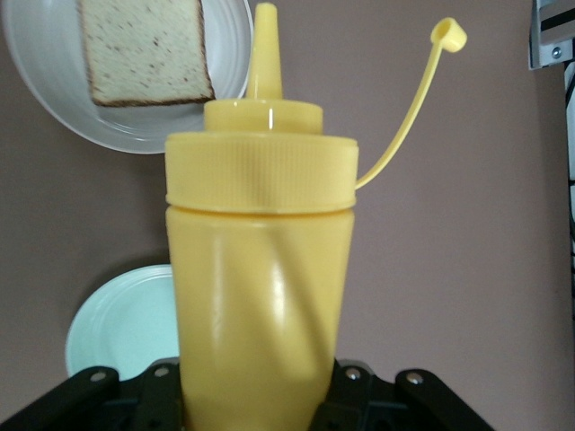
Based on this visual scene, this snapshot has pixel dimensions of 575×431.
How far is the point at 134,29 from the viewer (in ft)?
0.985

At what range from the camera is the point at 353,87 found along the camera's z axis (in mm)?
359

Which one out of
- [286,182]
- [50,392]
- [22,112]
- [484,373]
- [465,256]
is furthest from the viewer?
[484,373]

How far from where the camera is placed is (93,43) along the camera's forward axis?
0.973ft

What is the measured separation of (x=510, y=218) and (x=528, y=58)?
18.3 cm

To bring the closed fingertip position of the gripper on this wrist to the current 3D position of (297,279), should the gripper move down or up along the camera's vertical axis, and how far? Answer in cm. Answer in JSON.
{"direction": "up", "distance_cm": 4.5}

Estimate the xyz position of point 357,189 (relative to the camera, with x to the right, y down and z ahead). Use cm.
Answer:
(7.4, -3.0, 38.4)

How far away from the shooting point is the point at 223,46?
12.55 inches

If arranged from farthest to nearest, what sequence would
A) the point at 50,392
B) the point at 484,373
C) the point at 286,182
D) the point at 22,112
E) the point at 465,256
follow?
the point at 484,373 > the point at 465,256 > the point at 22,112 > the point at 50,392 > the point at 286,182

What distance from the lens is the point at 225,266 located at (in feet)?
0.264

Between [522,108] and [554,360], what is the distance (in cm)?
35.3

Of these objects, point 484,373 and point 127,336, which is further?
point 484,373

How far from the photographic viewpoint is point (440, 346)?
1.458 ft

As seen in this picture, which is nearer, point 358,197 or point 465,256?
point 358,197

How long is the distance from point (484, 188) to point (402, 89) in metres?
0.156

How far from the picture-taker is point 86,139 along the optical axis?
0.328 meters

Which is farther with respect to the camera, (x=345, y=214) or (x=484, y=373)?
(x=484, y=373)

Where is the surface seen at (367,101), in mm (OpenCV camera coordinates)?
(81, -121, 365)

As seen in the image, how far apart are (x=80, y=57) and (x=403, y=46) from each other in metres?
0.310

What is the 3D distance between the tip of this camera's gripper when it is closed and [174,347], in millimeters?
255

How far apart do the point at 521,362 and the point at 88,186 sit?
0.580 m

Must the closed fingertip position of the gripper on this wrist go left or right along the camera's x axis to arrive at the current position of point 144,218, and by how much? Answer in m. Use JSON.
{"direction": "left", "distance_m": 0.136}

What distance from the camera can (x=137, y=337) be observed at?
365 millimetres

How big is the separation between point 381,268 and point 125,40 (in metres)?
0.347

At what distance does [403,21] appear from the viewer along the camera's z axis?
354mm

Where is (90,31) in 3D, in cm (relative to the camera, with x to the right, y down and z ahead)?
(-17.0, -15.8, 29.4)

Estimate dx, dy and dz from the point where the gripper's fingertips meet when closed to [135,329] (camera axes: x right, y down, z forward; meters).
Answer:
(-0.151, 0.059, 0.199)
